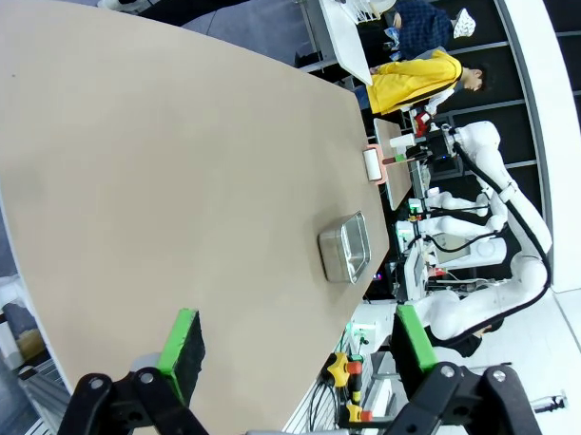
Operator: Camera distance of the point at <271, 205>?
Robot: 0.54 m.
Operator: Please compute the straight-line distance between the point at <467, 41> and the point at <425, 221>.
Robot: 3.13 m.
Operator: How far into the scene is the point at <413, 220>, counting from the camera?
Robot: 2.24 m.
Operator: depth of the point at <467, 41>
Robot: 3.70 m.
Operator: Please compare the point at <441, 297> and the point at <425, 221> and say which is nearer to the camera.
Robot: The point at <441, 297>.
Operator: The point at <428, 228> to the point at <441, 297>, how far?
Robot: 1.15 m.
